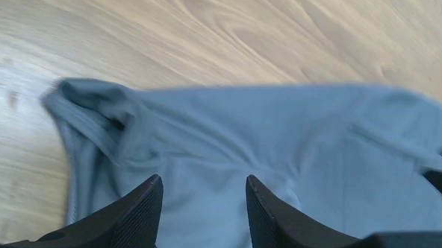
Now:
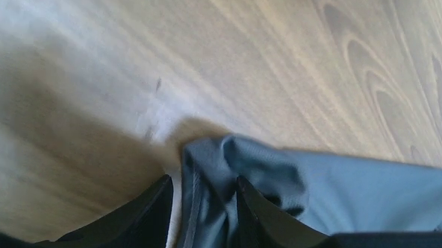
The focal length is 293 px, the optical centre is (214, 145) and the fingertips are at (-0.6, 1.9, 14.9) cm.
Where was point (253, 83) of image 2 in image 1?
[94, 46]
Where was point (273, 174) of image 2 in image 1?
[113, 101]
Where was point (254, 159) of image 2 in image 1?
[91, 92]
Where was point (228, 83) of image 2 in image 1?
[70, 49]
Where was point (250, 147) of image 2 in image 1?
[83, 84]
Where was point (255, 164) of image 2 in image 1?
[95, 96]
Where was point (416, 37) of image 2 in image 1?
out of view
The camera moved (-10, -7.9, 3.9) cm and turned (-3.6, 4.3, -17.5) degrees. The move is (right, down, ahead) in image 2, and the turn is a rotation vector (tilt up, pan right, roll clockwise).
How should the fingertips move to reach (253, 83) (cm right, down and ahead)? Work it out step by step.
In image 1: (94, 46)
Lens distortion: small
Corrected for the turn = (94, 46) rotated by (3.6, -4.3, 17.5) degrees = (105, -15)
Parallax in x = 105 - 253 = -148 px
Pixels from centre = 105 - 214 = -109 px
Depth = (focal length * move right - pixels from centre * move ahead) / parallax = (293 * (-10) - (-109) * 3.9) / (-148) = (-2930 - (-425.1)) / (-148) = -2504.9 / (-148) = 16.9 cm
Right of the camera = (x - centre x) * depth / focal length = (253 - 214) * 16.9 / 293 = 2.2 cm
Down from the camera = (y - centre y) * depth / focal length = (83 - 145) * 16.9 / 293 = -3.6 cm
From the fingertips = (right, down, depth) - fingertips = (2.2, -3.6, 16.9) - (-0.6, 1.9, 14.9) = (2.8, -5.5, 2.0) cm
Would the fingertips close on that exact spot? no
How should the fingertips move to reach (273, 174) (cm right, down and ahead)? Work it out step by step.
In image 1: (113, 101)
Lens distortion: small
Corrected for the turn = (113, 101) rotated by (3.6, -4.3, 17.5) degrees = (108, 48)
Parallax in x = 108 - 273 = -165 px
Pixels from centre = 108 - 214 = -106 px
Depth = (focal length * move right - pixels from centre * move ahead) / parallax = (293 * (-10) - (-106) * 3.9) / (-165) = (-2930 - (-413.4)) / (-165) = -2516.6 / (-165) = 15.3 cm
Right of the camera = (x - centre x) * depth / focal length = (273 - 214) * 15.3 / 293 = 3.1 cm
Down from the camera = (y - centre y) * depth / focal length = (174 - 145) * 15.3 / 293 = 1.5 cm
From the fingertips = (right, down, depth) - fingertips = (3.1, 1.5, 15.3) - (-0.6, 1.9, 14.9) = (3.7, -0.4, 0.4) cm
Would the fingertips close on that exact spot? maybe
